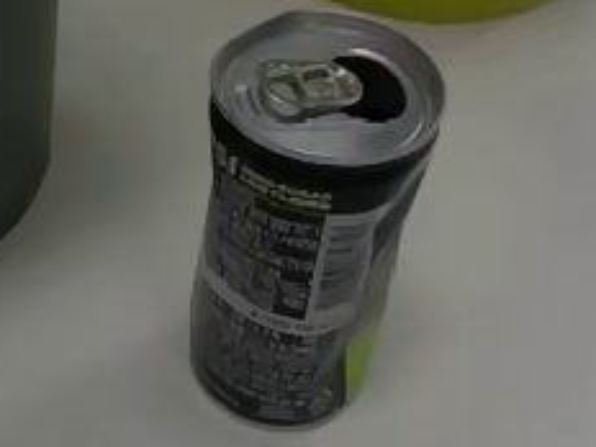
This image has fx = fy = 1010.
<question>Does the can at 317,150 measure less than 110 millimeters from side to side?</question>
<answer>yes</answer>
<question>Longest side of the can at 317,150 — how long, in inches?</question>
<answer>4.4 inches, roughly.</answer>
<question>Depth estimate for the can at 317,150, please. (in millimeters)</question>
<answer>It's 212 millimeters away.</answer>
